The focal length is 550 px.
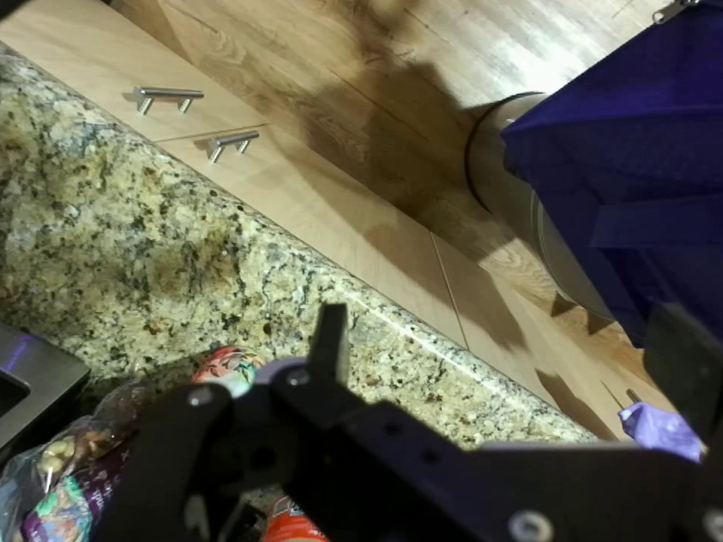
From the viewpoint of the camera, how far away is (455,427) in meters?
0.52

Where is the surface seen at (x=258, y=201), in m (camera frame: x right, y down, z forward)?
(-0.109, -0.074, 0.598)

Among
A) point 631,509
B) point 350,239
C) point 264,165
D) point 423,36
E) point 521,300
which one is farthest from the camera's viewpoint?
point 521,300

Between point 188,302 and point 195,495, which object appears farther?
point 188,302

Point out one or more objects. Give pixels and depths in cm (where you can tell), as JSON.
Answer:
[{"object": "table", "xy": [198, 264], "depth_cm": 47.7}, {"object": "blue bag", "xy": [665, 189]}]

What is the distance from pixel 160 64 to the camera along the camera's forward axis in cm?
96.4

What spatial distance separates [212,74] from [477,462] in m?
1.31

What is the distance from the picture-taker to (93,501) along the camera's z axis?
1.408ft

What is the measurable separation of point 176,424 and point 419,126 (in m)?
1.23

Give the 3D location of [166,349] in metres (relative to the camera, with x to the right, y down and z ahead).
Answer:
(-0.171, 0.070, 0.501)

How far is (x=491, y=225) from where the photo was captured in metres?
1.33

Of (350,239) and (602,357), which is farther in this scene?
(602,357)

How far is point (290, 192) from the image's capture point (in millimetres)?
727

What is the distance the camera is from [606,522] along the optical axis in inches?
3.10

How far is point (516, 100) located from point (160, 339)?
100.2 cm

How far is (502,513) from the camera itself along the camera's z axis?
7.1 cm

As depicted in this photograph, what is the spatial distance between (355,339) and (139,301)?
189 mm

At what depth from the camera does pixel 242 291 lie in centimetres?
48.3
